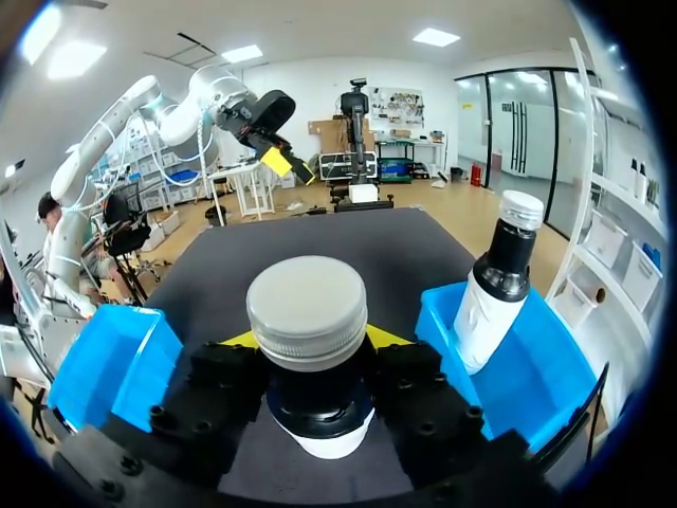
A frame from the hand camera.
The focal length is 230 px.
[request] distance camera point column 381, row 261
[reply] 42.0 centimeters
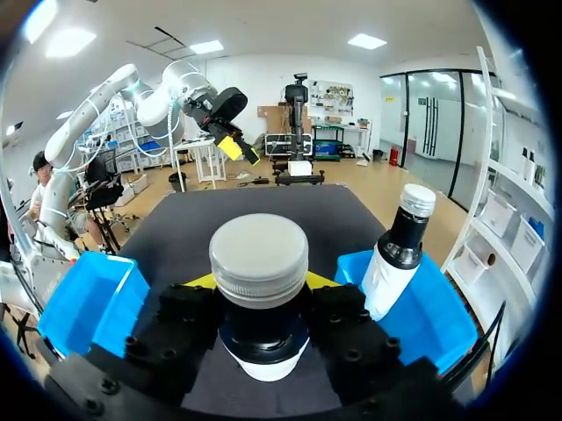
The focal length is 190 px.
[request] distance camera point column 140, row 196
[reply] 239.1 centimeters
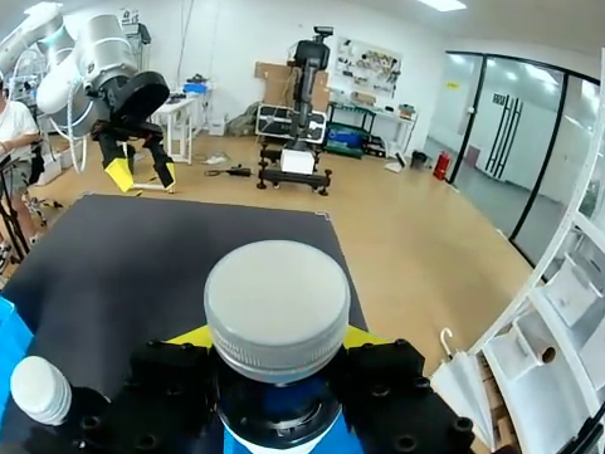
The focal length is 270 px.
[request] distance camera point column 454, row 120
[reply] 358.4 centimeters
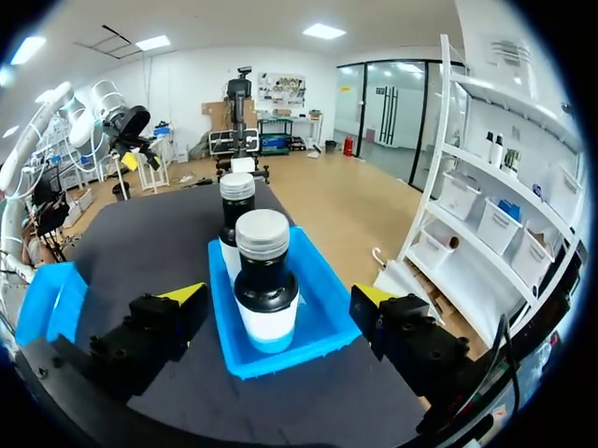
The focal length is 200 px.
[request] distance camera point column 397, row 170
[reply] 317.2 centimeters
